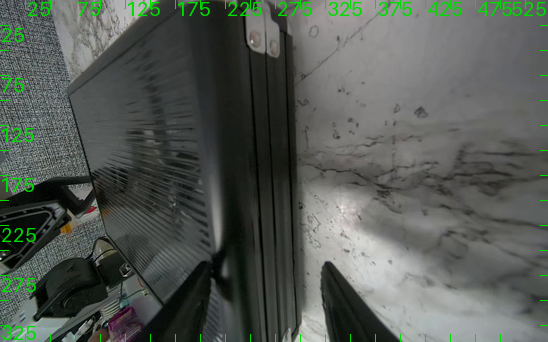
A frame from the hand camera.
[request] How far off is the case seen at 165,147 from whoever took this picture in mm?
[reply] 106 millimeters
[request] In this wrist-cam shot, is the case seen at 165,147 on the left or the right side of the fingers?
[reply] left
